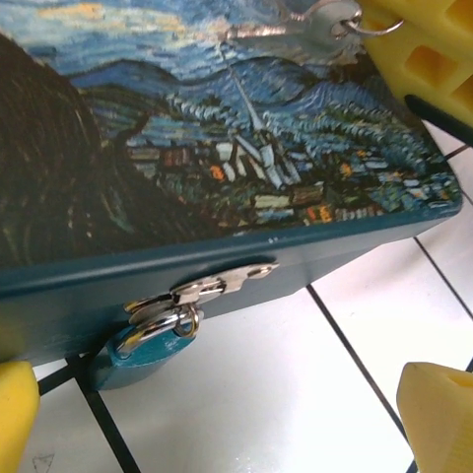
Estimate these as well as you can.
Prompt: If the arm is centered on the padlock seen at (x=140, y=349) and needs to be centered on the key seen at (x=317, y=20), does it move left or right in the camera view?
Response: right

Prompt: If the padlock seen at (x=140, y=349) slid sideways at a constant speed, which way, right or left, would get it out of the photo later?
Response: right

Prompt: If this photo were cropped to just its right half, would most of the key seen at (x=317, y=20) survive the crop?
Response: yes

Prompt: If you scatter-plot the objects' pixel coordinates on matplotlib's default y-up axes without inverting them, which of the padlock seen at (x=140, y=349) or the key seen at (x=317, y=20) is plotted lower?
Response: the key

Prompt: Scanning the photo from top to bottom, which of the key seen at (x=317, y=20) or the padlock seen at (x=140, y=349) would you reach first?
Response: the key

